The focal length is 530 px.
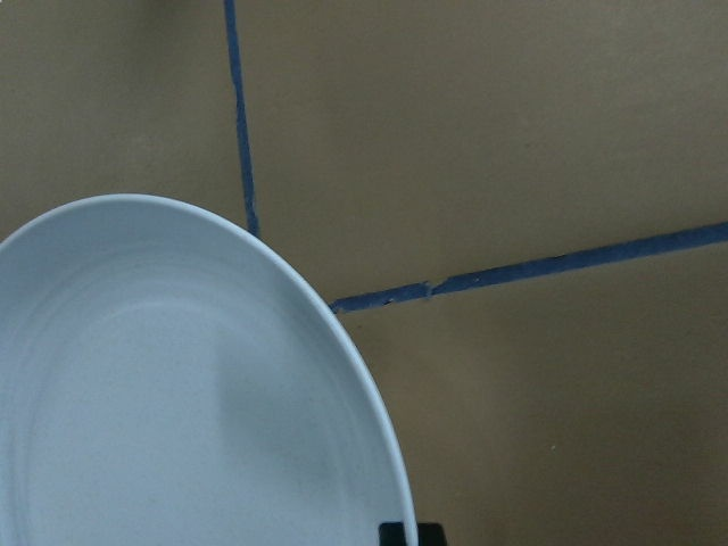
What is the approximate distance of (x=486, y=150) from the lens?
0.325 metres

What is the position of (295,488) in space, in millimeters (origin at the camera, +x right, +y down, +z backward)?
(-23, 71, -173)

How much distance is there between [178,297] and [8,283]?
0.068 metres

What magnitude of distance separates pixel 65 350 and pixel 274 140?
0.744ft

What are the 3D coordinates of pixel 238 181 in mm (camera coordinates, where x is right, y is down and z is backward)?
(-96, -68, -395)

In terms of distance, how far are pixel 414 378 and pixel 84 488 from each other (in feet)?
0.608

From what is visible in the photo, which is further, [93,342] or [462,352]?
[462,352]

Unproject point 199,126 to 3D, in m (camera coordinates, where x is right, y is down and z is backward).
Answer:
(-0.131, -0.114, -0.416)

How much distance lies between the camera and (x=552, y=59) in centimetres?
31.6

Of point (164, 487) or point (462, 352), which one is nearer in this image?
point (164, 487)

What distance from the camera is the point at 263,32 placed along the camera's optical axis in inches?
15.74

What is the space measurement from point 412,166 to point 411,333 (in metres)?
0.108

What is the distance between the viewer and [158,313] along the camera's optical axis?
0.194 meters

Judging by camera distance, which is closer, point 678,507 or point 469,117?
point 678,507

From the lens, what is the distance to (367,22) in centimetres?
36.7

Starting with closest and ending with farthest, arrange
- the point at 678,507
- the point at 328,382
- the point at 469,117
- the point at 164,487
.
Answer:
the point at 328,382 < the point at 164,487 < the point at 678,507 < the point at 469,117

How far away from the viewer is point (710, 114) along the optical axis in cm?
27.9

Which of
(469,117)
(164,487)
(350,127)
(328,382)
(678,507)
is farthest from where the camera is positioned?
(350,127)

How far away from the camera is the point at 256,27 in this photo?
15.86 inches

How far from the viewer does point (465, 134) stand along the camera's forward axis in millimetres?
331

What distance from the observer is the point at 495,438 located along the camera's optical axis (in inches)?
11.93

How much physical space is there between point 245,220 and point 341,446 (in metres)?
0.255

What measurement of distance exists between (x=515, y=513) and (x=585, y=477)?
44mm
